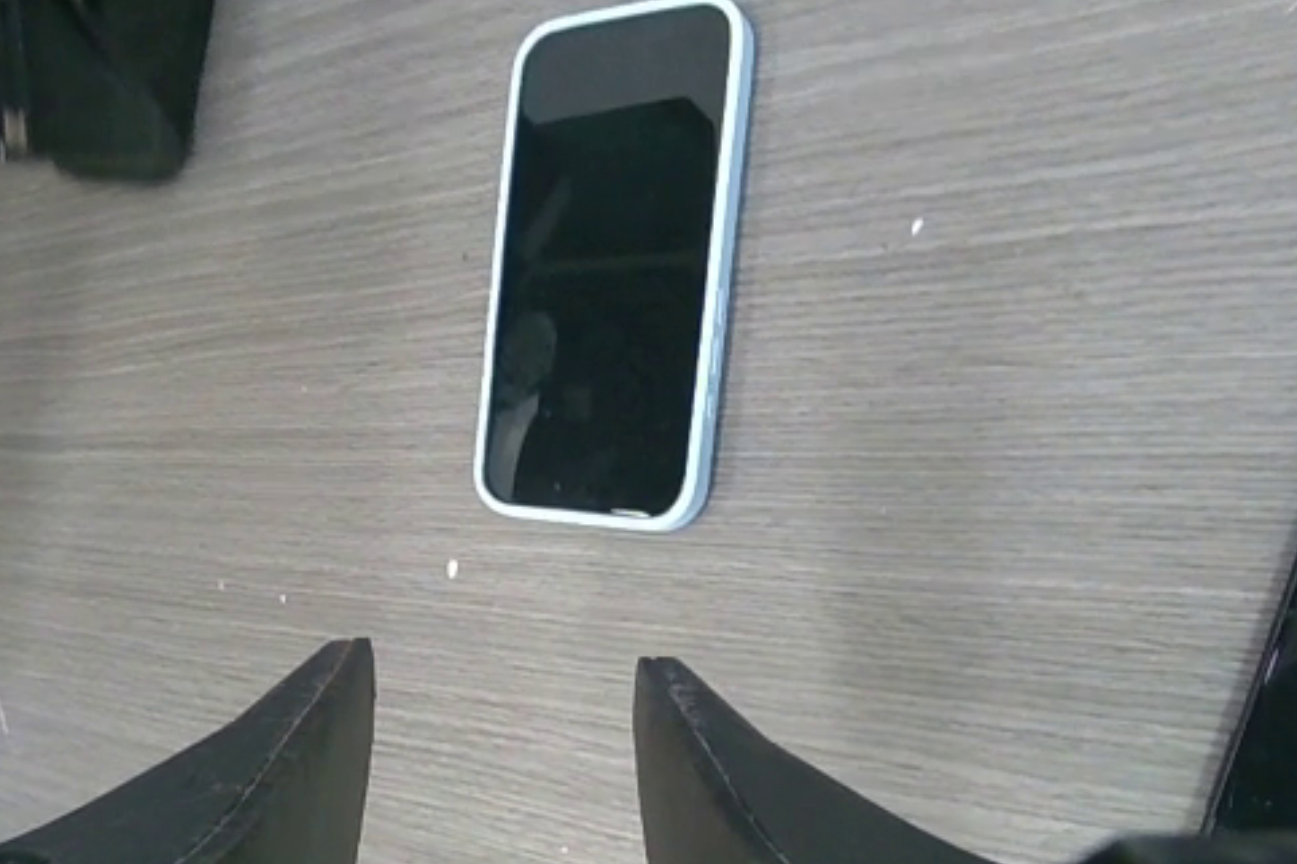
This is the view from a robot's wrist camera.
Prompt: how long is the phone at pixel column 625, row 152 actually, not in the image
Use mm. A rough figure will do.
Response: Approximately 151 millimetres.

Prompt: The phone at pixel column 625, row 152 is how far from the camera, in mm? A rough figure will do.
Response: Approximately 304 millimetres.

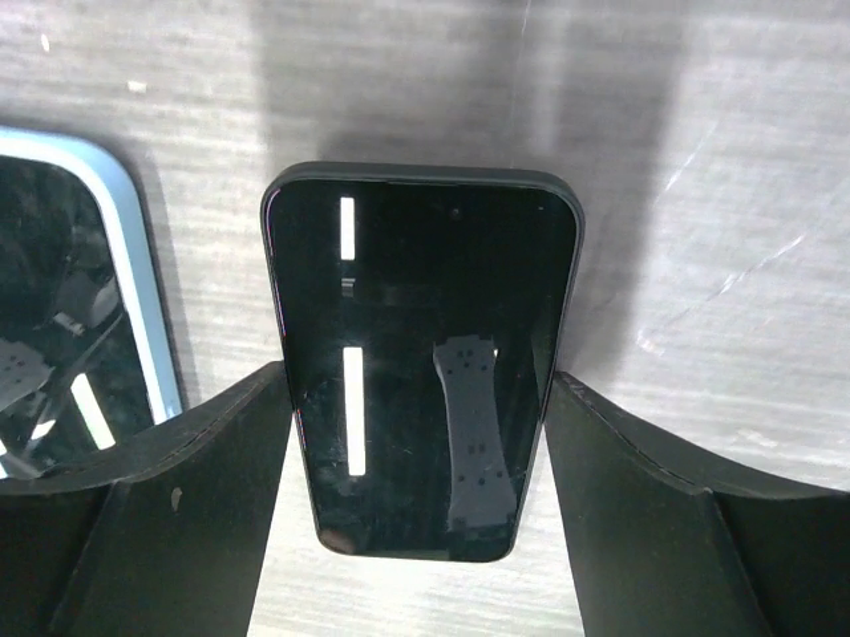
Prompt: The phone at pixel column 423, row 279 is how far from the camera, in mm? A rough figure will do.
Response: Approximately 123 millimetres.

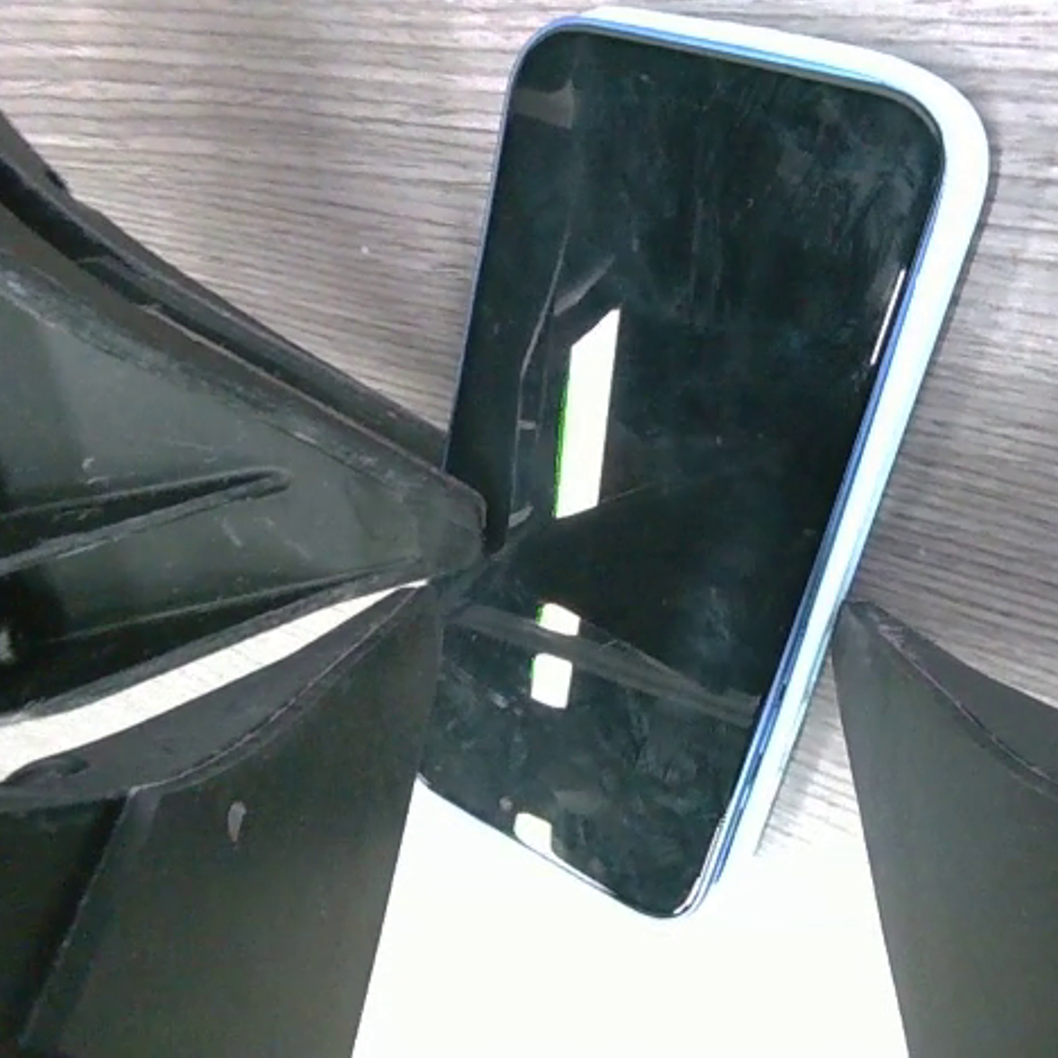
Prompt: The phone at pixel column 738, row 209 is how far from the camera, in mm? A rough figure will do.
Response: Approximately 128 millimetres.

